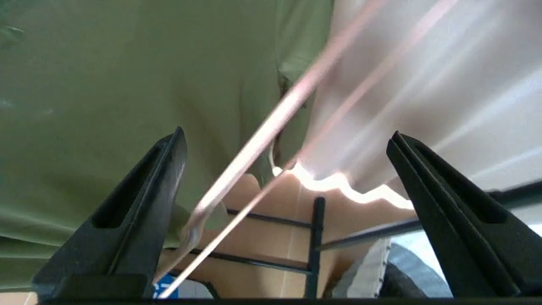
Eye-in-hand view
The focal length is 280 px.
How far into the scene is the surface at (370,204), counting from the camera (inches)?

43.5

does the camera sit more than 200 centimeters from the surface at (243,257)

No

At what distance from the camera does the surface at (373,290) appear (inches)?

23.0

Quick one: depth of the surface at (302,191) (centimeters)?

107.7

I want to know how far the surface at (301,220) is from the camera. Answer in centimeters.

104.3

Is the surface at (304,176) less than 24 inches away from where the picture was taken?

No

